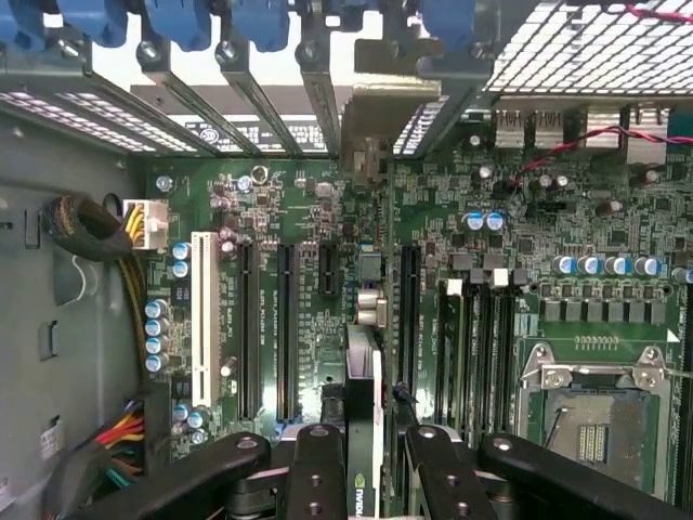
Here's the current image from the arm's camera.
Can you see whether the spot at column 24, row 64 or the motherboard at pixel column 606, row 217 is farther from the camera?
The motherboard at pixel column 606, row 217, it's more distant.
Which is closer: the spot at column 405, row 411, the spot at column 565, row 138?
the spot at column 405, row 411
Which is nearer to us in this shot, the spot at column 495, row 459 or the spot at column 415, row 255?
It looks like the spot at column 495, row 459 is nearer.
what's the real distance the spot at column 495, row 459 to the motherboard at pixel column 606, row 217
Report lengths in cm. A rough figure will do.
I'd say 17 centimeters.
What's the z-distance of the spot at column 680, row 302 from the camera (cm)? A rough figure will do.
Estimated at 21 centimeters.
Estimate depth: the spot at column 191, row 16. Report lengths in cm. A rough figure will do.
Maybe 9 centimeters.
